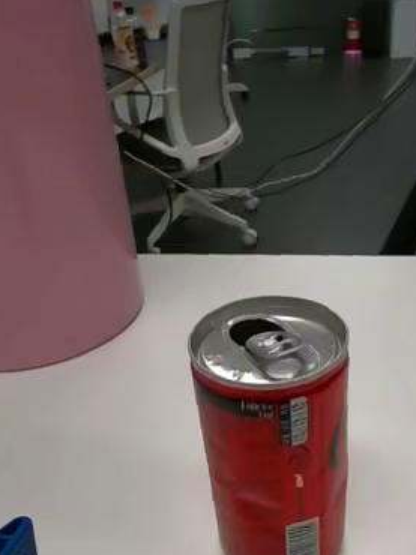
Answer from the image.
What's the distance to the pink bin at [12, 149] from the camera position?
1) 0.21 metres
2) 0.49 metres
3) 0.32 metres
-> 3
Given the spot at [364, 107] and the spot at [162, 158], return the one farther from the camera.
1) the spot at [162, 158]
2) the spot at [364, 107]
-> 2
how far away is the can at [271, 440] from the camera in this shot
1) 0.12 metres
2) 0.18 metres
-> 2
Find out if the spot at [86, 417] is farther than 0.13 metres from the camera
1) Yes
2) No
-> 1
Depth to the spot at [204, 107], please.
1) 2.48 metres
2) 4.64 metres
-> 1
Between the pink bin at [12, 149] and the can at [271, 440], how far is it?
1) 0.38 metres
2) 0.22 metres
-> 2
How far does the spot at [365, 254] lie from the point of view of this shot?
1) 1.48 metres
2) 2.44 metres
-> 2
